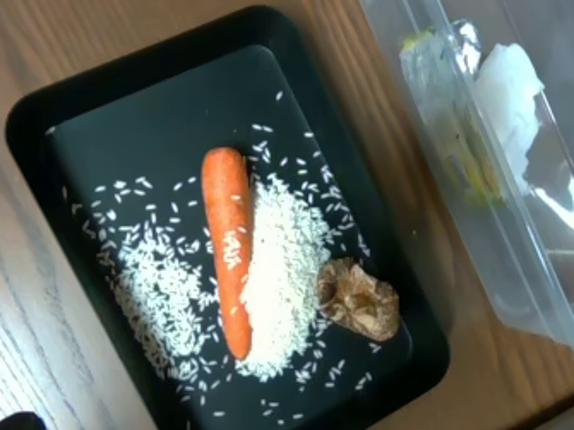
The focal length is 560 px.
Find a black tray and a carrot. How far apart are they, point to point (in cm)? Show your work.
Black tray: pixel (125, 122), depth ≈ 36.3 cm
Carrot: pixel (225, 180), depth ≈ 35.3 cm
Gap in the image plane ≈ 7.8 cm
Depth gap = 36.3 − 35.3 = 1.0 cm
Total distance = √(gap in the image plane² + depth gap²) = √(7.8² + 1.0²) = 7.9 cm
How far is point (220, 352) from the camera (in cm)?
37.1
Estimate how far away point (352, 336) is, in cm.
39.3
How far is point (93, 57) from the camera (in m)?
0.362
